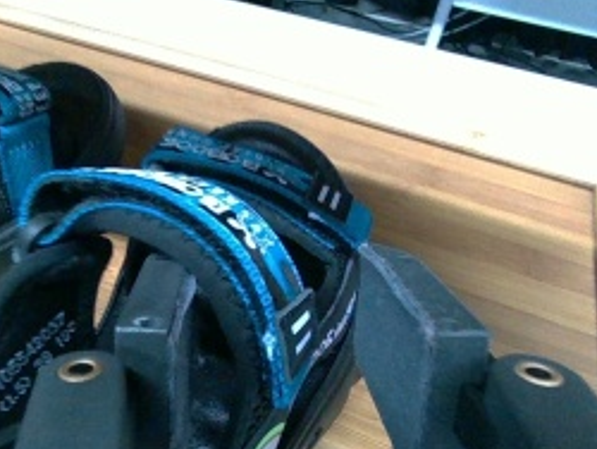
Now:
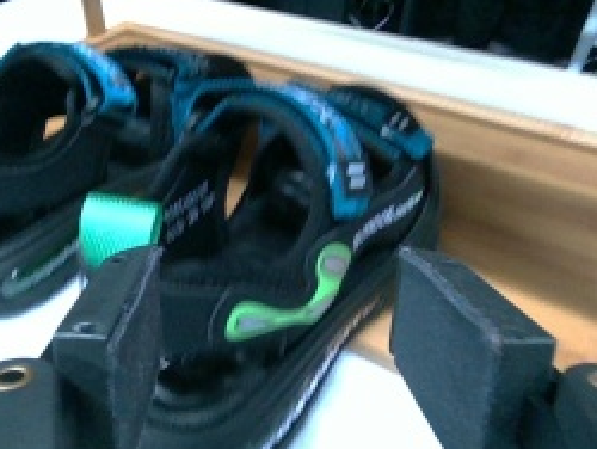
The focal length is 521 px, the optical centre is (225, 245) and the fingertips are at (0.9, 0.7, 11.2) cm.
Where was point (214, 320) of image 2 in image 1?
out of view
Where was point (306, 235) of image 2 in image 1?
[235, 441]
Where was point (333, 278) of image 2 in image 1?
out of view
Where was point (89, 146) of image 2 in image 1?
out of view
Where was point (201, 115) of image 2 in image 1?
[47, 222]
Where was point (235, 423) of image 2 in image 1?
out of view
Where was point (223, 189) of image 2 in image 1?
[89, 307]
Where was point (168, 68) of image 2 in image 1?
out of view
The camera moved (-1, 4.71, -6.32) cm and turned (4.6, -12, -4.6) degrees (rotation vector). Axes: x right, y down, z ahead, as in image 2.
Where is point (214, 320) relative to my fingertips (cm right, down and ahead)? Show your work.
Match in image 1: out of view, so can't triangulate
Depth ≈ 13.0 cm
Right of the camera = (x - centre x) * depth / focal length = (214 - 225) * 13.0 / 521 = -0.3 cm
Down from the camera = (y - centre y) * depth / focal length = (320 - 245) * 13.0 / 521 = 1.9 cm
From the fingertips = (right, down, depth) - fingertips = (-0.3, 1.9, 13.0) - (0.9, 0.7, 11.2) = (-1.2, 1.2, 1.8) cm
Would closing now pinch that exact spot? maybe
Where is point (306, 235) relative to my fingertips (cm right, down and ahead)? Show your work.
Match in image 1: (235, 441)
Lens distortion: small
Corrected for the turn = (235, 441) rotated by (-4.6, 12, 4.6) degrees = (330, 501)
Parallax in y = 501 - 235 = 266 px
Pixels from centre = 501 - 245 = 256 px
Depth = (focal length * move down - pixels from centre * move ahead) / parallax = (521 * 4.71 - 256 * (-6.32)) / 266 = (2453.91 - (-1617.92)) / 266 = 4071.83 / 266 = 15.3 cm
Right of the camera = (x - centre x) * depth / focal length = (306 - 225) * 15.3 / 521 = 2.4 cm
Down from the camera = (y - centre y) * depth / focal length = (235 - 245) * 15.3 / 521 = -0.3 cm
From the fingertips = (right, down, depth) - fingertips = (2.4, -0.3, 15.3) - (0.9, 0.7, 11.2) = (1.5, -1.0, 4.1) cm
Would closing now pinch that exact spot? no
